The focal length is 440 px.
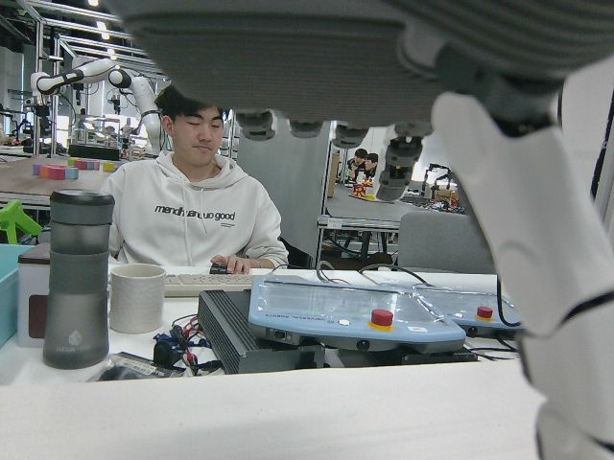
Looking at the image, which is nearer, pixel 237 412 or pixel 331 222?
pixel 237 412

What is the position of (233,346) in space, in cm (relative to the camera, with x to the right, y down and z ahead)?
(-9.6, 15.2, 56.8)

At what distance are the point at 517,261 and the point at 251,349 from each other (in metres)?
0.512

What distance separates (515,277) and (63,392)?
42.2 centimetres

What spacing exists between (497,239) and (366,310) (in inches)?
22.62

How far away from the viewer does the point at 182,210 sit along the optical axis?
4.382 feet

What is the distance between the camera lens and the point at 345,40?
8.3 cm

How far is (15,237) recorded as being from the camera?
94.8cm

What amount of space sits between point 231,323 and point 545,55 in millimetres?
609

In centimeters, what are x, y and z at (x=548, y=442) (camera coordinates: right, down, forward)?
(4.4, 4.0, 8.2)

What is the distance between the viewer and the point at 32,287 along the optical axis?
603mm

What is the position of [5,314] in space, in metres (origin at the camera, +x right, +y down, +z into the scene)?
(-0.413, 0.118, 0.601)

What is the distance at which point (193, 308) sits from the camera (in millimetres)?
840

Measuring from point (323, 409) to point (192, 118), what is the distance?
1.043 meters

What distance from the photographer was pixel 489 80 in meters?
0.073

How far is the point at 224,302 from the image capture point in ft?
2.345

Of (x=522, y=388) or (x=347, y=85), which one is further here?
(x=522, y=388)

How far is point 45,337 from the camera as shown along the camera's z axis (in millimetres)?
584

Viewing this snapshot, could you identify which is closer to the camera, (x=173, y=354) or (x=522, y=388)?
(x=522, y=388)

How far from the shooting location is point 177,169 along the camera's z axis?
1371mm

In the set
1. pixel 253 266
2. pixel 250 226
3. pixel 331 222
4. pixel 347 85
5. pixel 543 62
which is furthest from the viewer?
pixel 331 222

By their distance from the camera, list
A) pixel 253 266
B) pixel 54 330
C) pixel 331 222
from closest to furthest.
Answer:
1. pixel 54 330
2. pixel 253 266
3. pixel 331 222

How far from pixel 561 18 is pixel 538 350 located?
0.056 m
